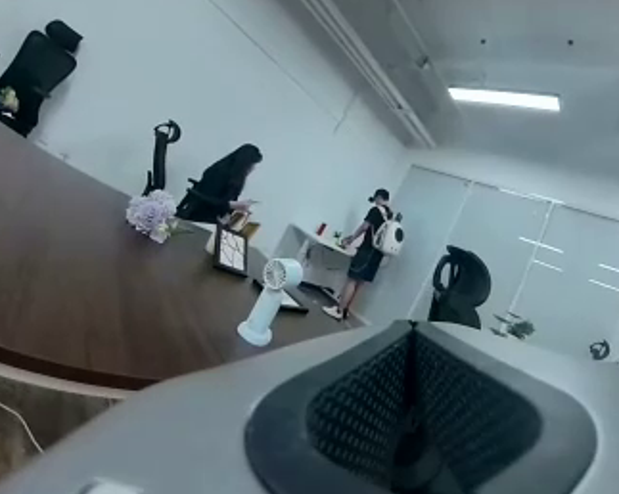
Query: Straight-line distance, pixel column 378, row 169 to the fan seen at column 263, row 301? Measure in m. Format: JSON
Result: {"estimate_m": 3.88}
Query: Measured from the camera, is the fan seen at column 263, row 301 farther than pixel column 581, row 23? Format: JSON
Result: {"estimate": false}
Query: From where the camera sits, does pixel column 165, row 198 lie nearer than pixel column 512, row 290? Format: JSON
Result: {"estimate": true}
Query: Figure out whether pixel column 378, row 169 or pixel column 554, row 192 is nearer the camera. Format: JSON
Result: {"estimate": "pixel column 554, row 192"}
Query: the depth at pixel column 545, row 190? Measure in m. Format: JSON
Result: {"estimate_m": 2.60}
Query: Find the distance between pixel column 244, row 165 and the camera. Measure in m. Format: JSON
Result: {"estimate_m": 2.40}
